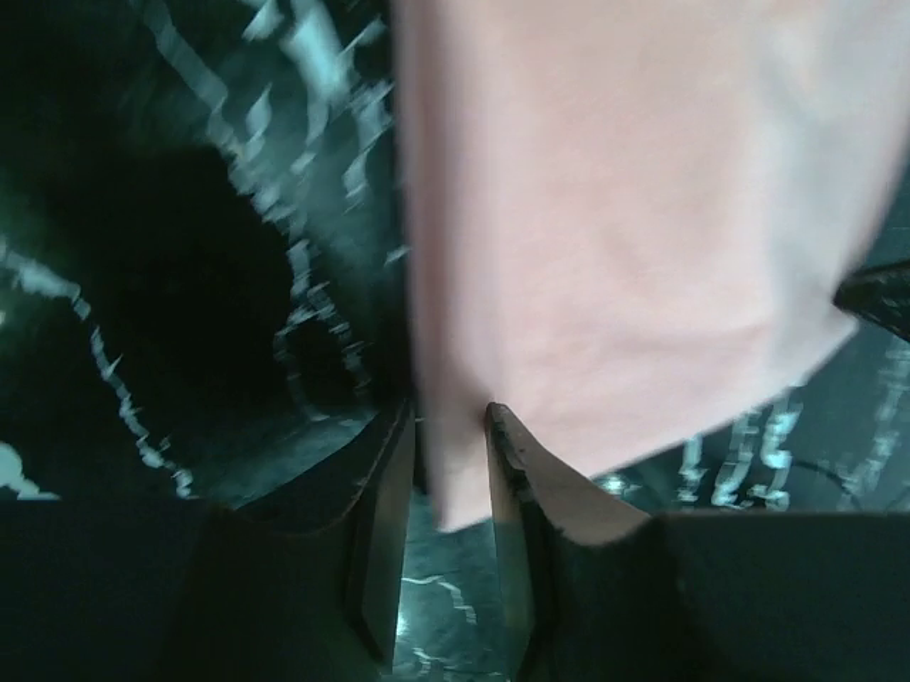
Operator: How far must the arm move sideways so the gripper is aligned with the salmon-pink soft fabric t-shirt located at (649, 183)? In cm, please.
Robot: right by 5.5 centimeters
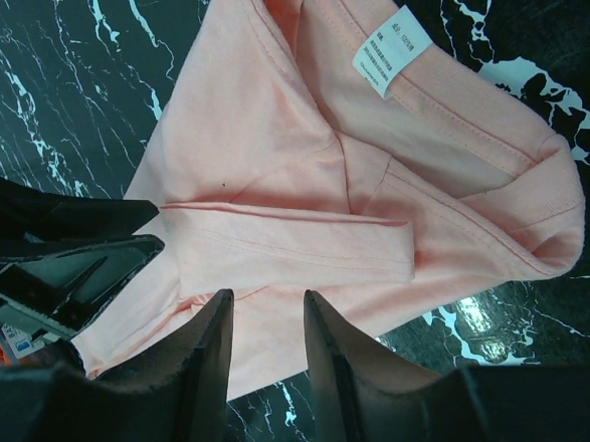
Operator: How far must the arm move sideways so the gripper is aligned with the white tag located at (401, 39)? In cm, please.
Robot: right by 5.9 centimeters
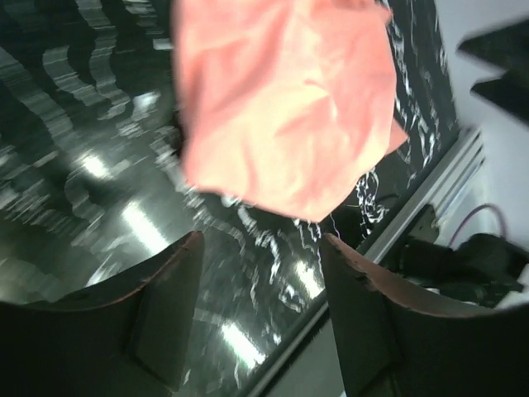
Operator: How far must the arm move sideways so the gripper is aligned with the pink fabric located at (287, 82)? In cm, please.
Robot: right by 1.9 centimeters
